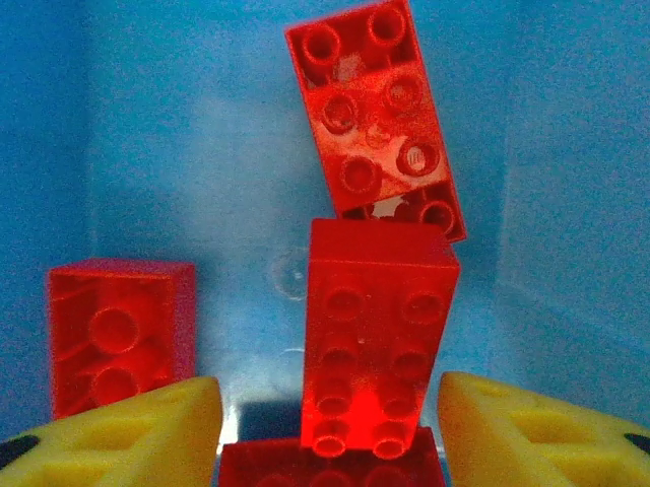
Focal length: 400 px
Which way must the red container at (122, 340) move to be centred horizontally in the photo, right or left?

Right.

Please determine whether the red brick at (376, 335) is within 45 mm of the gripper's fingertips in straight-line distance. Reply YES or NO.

YES.

